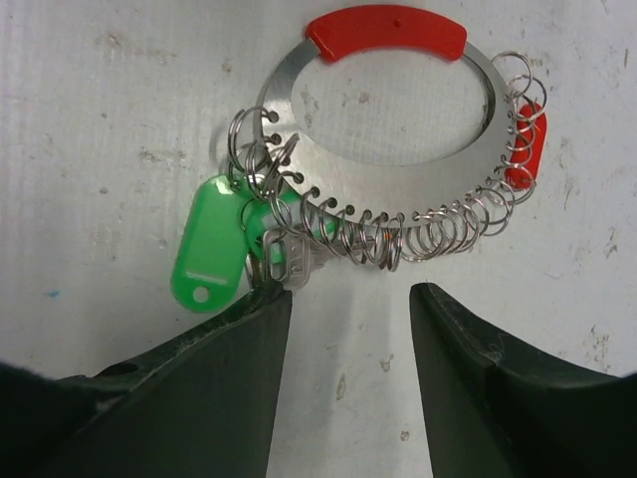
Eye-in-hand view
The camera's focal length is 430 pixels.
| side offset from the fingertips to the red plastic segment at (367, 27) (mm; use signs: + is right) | 8 |
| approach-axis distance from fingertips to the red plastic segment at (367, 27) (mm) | 96 |
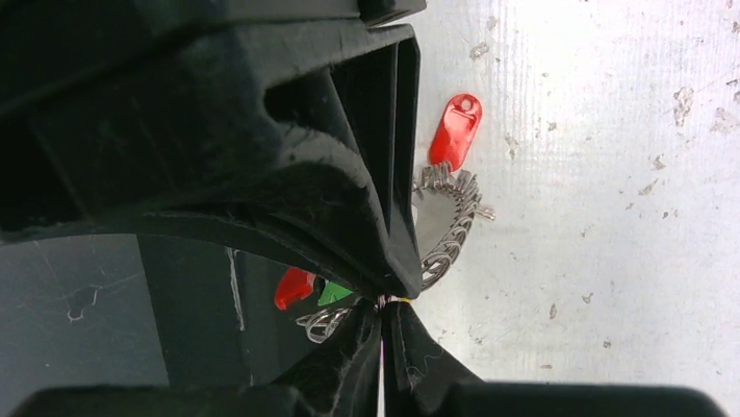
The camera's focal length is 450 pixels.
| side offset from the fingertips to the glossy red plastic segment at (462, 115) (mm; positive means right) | 48 |
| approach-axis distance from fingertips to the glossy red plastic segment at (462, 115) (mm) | 160 |
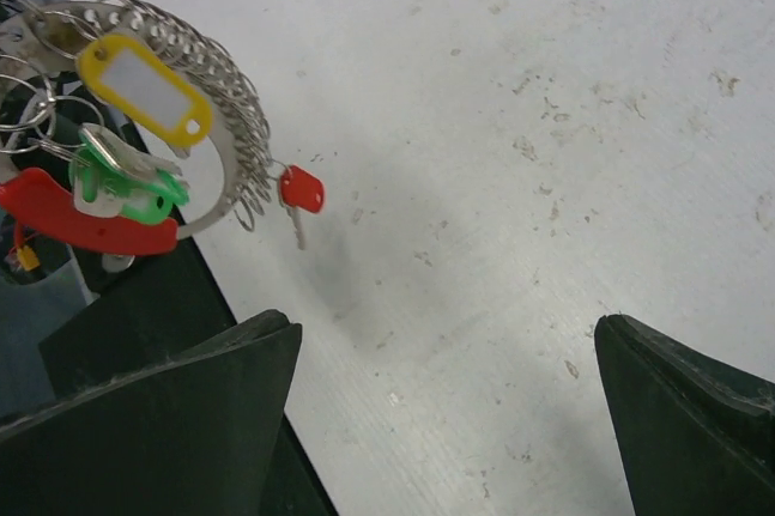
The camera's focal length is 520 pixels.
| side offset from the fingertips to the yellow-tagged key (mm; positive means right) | -111 |
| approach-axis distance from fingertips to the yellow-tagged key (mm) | 80 |
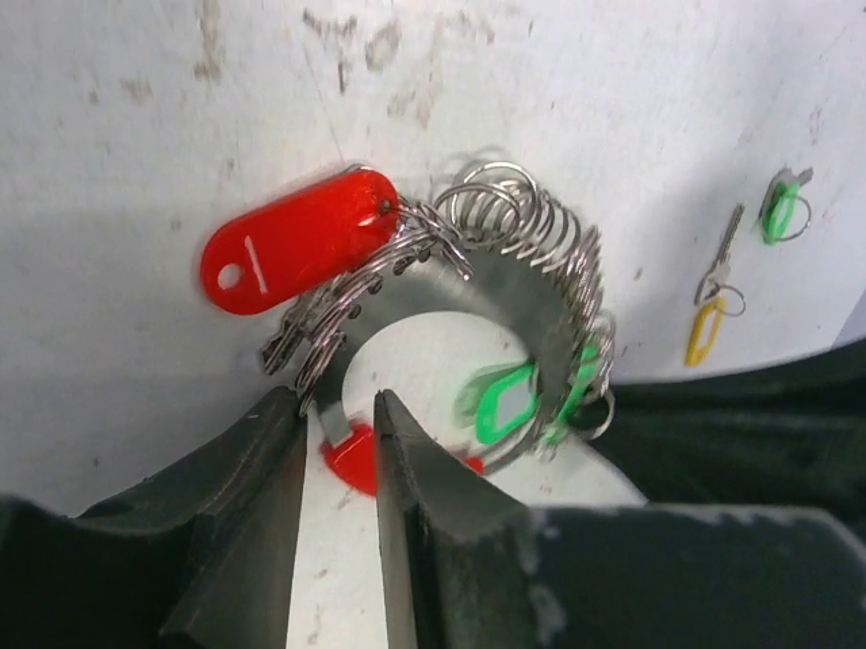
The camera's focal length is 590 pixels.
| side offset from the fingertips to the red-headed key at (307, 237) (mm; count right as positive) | -5 |
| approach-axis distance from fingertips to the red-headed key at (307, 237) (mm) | 15 |
